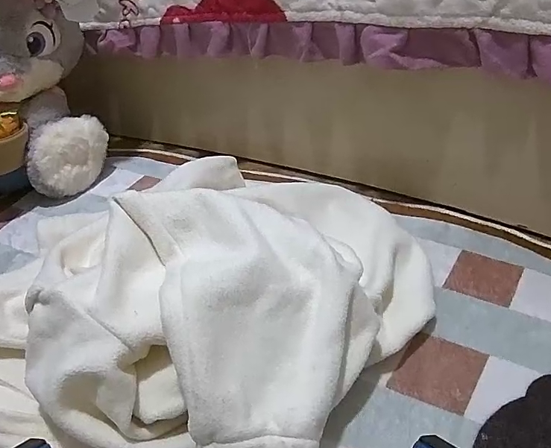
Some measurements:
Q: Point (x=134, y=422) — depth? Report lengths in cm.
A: 38.4 centimetres.
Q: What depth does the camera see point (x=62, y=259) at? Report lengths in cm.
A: 48.2 centimetres.
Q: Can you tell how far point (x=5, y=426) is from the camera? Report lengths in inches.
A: 16.6 inches.
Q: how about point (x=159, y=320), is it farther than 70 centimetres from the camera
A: Nope.
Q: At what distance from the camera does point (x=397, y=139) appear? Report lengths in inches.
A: 24.3 inches.
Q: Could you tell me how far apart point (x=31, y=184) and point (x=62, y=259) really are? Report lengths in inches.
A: 12.4 inches.
